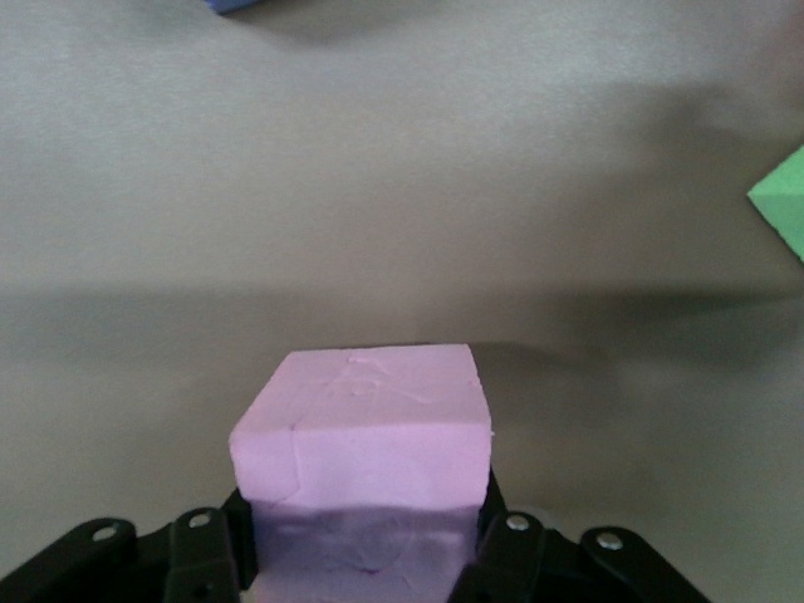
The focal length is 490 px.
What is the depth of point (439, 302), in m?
0.19
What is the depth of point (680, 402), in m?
0.21
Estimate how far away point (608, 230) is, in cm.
18.9
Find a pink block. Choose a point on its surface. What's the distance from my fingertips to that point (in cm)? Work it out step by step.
Where the fingertips would meet: pixel (375, 491), depth ≈ 16.4 cm
Pink block: pixel (361, 449), depth ≈ 11.3 cm
Ahead = object depth − fingertip depth = 11.3 − 16.4 = -5.1 cm
Right of the fingertips ≈ 0.0 cm
Down from the fingertips ≈ -2.9 cm
Straight-line distance = √(ahead² + right² + down²) = √((-5.1)² + 0.0² + (-2.9)²) = 5.9 cm
